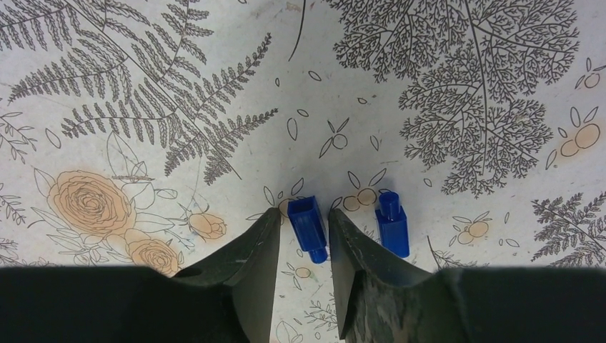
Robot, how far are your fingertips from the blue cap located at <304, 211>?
0.008m
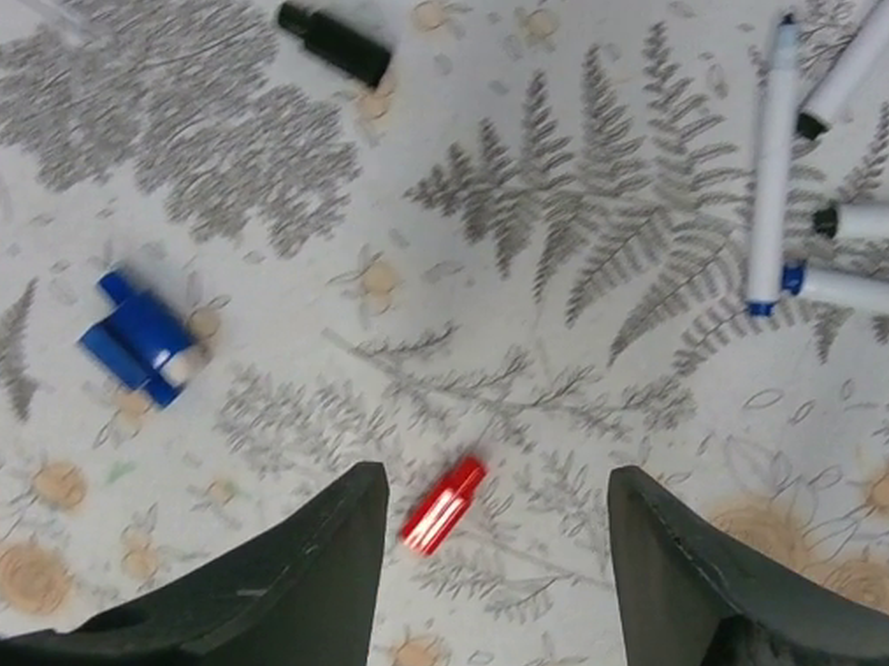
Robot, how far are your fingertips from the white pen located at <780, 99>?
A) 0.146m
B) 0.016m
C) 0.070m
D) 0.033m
A
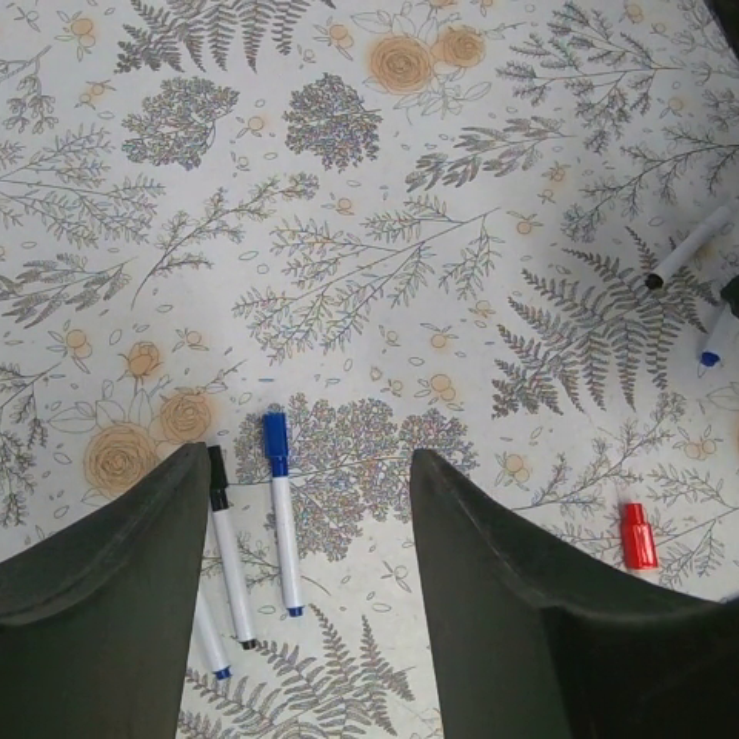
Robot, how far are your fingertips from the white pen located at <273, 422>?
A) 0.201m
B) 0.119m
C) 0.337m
A
